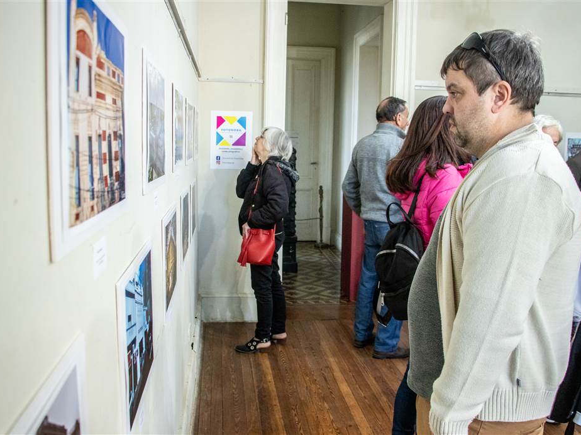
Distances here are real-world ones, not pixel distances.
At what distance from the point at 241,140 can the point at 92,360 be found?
12.6ft

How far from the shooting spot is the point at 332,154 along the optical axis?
823cm

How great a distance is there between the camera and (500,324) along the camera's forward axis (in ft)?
3.76

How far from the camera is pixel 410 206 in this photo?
107 inches

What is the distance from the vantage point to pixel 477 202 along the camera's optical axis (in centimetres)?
118

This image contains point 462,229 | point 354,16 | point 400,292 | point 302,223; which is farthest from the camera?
point 302,223

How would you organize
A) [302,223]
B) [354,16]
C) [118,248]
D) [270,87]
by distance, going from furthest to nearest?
[302,223] > [354,16] > [270,87] > [118,248]

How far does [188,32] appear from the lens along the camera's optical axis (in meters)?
2.82

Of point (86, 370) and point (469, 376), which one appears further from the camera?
point (469, 376)

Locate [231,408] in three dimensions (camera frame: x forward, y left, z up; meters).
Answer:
(3.17, 0.35, -1.15)

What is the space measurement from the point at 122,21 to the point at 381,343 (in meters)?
3.38

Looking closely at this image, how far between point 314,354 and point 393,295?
1874 millimetres

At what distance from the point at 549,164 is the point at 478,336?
40 cm

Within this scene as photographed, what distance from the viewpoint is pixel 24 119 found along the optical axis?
53 cm

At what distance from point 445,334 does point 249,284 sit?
3.57 m

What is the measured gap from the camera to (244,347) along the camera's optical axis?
406cm

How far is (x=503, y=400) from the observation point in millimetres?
1277

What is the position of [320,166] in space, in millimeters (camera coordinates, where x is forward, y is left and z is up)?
(8258, -475, 802)

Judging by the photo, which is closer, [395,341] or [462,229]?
[462,229]

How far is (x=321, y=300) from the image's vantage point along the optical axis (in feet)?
17.9

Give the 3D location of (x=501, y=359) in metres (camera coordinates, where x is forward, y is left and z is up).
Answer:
(1.18, -0.47, -0.32)

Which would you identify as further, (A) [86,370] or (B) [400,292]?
(B) [400,292]

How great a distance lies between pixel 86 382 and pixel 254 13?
4.23 m
